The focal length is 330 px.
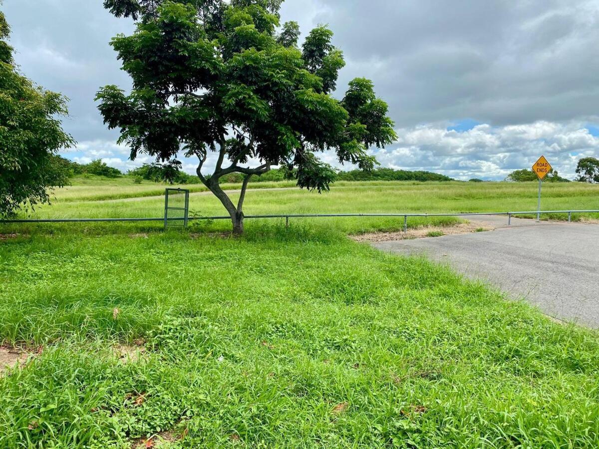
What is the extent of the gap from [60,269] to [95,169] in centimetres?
6503

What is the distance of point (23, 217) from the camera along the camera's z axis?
11.5m

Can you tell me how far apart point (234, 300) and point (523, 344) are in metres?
3.23

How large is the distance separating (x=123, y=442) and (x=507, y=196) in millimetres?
37386

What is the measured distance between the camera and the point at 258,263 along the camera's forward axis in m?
6.56

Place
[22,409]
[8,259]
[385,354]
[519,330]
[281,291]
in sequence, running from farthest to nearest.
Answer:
[8,259] → [281,291] → [519,330] → [385,354] → [22,409]

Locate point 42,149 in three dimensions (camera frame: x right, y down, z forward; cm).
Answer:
(-584, -170, 758)

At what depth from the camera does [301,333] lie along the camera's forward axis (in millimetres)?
3510

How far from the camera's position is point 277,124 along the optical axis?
8.02 metres

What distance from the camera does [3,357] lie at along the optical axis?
288 centimetres

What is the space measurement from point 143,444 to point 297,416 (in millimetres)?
965

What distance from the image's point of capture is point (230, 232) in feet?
35.5

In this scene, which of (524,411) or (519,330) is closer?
(524,411)

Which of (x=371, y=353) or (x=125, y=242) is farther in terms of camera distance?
(x=125, y=242)

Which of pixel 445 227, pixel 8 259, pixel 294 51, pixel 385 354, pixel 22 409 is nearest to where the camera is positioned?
pixel 22 409

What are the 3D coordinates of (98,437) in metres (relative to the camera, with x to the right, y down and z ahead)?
(-1.21, 1.28, 2.01)

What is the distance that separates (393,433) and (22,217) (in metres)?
14.3

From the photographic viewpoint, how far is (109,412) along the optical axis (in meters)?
2.16

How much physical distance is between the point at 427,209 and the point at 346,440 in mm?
20695

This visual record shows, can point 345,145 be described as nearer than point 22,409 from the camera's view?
No

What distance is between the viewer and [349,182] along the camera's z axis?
189 feet

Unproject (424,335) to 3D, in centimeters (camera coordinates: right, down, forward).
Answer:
(130, 116, 348)

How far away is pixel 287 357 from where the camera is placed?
3000 millimetres
